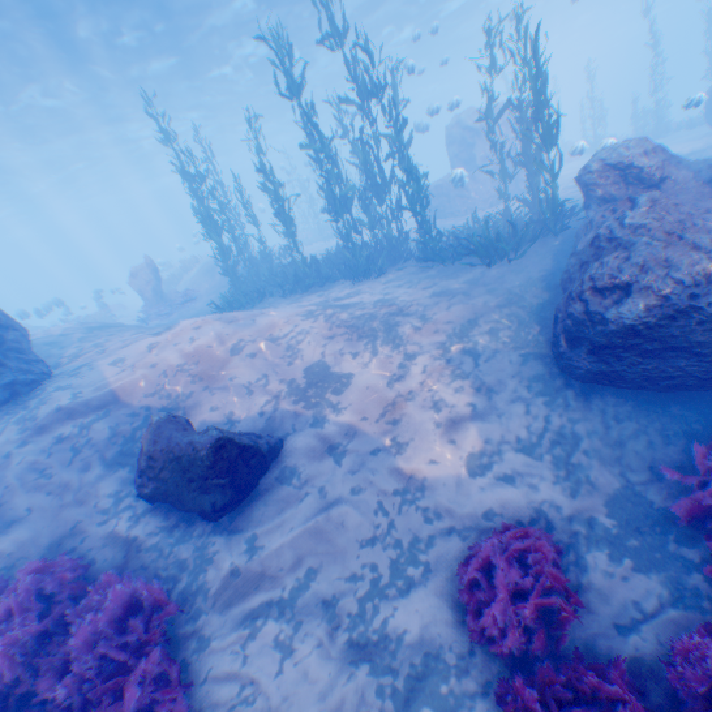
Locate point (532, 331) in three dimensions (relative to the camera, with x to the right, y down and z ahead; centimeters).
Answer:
(337, -44, 778)

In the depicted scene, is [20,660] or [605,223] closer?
[20,660]

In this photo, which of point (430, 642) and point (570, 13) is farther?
point (570, 13)

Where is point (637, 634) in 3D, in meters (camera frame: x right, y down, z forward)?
(2.97, 2.95, 4.10)

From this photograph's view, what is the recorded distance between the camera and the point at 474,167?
74.0 ft

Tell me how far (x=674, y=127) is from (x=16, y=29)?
35389 millimetres

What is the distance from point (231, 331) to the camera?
380 inches

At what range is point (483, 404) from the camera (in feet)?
22.3

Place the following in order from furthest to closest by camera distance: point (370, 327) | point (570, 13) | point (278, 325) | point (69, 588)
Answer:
1. point (570, 13)
2. point (278, 325)
3. point (370, 327)
4. point (69, 588)

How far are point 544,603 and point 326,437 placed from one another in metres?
3.98

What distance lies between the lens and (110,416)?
8.44 m

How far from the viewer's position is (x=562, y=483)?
566 centimetres

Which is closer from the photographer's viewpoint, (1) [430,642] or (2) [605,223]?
(1) [430,642]

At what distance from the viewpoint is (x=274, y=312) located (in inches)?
415

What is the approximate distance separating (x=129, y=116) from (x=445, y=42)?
29.2 meters

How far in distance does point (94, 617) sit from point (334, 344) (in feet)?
18.9

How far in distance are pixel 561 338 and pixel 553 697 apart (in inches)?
199

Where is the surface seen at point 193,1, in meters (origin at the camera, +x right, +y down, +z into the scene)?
(-7.55, -16.57, 21.02)

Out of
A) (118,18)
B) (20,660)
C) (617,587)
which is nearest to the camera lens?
(617,587)

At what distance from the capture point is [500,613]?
4261mm

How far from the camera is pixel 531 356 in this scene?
7319 mm

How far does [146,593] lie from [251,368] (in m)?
4.46

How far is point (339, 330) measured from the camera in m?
9.23
